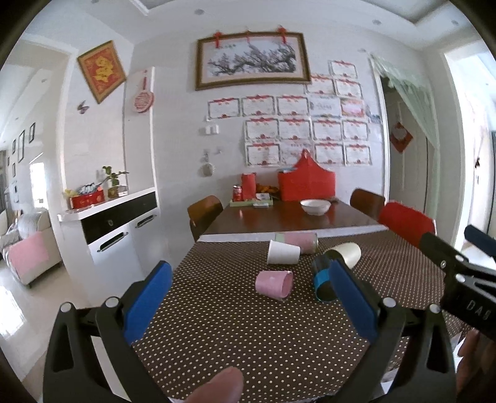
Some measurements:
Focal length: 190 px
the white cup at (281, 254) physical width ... 60 mm.
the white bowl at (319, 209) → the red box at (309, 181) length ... 406 mm.
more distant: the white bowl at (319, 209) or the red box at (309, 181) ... The red box.
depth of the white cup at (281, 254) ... 523 mm.
